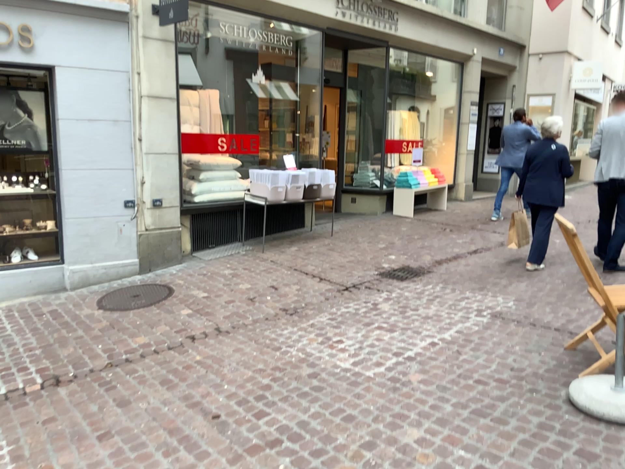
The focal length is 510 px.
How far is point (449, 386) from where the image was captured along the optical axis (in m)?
2.92

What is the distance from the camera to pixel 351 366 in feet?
10.8

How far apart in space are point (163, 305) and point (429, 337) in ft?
8.30

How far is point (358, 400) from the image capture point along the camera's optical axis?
9.32 ft

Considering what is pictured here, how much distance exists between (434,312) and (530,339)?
840 mm

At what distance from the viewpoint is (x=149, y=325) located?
171 inches

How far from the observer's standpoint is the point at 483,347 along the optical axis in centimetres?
342

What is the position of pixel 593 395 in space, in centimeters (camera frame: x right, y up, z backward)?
(142, -80, -255)

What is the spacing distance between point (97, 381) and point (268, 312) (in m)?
1.54

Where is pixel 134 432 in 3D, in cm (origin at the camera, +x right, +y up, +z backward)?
(-91, -104, -269)

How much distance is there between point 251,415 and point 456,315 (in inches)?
78.9

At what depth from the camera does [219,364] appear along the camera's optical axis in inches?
137

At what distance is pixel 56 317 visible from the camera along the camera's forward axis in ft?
15.4

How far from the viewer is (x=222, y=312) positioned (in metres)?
4.54

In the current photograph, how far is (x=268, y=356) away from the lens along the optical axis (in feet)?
11.6

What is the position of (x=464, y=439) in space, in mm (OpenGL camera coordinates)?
(728, -952, -2387)

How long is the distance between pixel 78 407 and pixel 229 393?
0.89m
